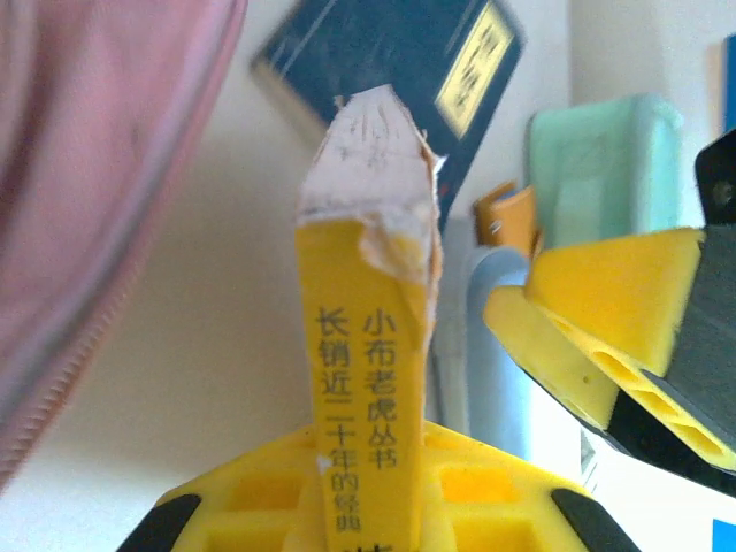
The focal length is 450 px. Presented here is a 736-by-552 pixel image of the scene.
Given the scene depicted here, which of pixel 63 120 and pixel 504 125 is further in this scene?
pixel 504 125

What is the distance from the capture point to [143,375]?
0.148 meters

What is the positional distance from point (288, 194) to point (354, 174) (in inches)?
5.78

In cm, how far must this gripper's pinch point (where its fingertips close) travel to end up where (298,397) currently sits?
11.2

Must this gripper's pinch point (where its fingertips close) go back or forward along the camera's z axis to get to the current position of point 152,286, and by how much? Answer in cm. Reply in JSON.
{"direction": "forward", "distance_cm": 5.6}

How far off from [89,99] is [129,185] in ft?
0.067

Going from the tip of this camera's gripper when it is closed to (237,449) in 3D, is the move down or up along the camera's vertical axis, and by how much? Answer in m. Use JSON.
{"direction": "down", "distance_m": 0.033}

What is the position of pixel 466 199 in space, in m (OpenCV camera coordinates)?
(0.067, -0.052, 0.308)

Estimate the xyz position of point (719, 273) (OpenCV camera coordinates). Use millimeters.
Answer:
(76, 0, 97)

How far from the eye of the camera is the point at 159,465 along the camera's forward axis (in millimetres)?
152

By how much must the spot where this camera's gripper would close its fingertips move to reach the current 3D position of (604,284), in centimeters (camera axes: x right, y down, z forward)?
(5.4, -3.3, 1.3)

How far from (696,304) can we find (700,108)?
1.666ft

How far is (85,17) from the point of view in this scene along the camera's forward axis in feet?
0.305

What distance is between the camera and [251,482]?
0.233 ft

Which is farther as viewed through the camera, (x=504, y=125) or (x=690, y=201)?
(x=690, y=201)

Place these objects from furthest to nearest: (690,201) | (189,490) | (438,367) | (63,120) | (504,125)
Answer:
(690,201) → (504,125) → (438,367) → (63,120) → (189,490)

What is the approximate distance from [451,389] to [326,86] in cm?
18.1

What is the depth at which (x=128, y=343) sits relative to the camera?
0.472ft

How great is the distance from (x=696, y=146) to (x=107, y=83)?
0.575 meters

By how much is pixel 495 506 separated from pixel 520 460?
14 mm

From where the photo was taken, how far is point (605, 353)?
10.9 cm

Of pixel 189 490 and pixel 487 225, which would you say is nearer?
pixel 189 490

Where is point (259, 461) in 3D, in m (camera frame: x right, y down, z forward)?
(-0.018, 0.030, 0.074)

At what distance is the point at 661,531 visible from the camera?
58.6 cm

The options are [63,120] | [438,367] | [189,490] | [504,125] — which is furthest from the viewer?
[504,125]

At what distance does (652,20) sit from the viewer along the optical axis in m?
0.486

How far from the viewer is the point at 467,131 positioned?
27.3cm
